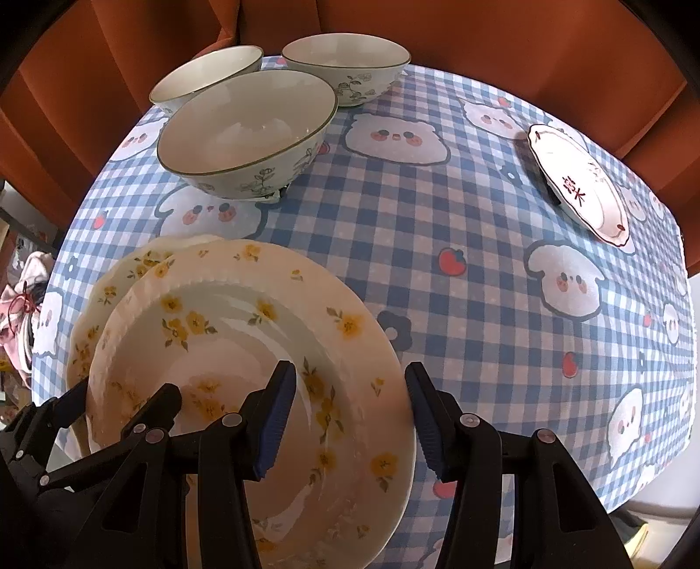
Of the spot at (482, 295) and the spot at (281, 289), which lies nearer to the camera?
Answer:
spot at (281, 289)
Report the point-to-point distance between the spot at (350, 216) and the spot at (241, 336). Report lengths in centimetres. Just the number.
Answer:
11.7
So how far away from us is the spot at (361, 374) in this picture? Report lengths in centimetres. Just the number.
Answer:
10.6
Quick one: the spot at (350, 216) nearer the lens than the spot at (241, 336)? Return a boolean.
Answer:
False
Depth to the spot at (491, 238), please. Report lengths in centimetres. Just the number.
Answer:
19.6
the depth at the spot at (341, 258)? Report lengths in centimetres. Just the number.
Answer:
18.4
Estimate the real-world distance between the spot at (341, 258) and the spot at (482, 295). Report lengths in centimetres. Just the number.
Answer:
10.6
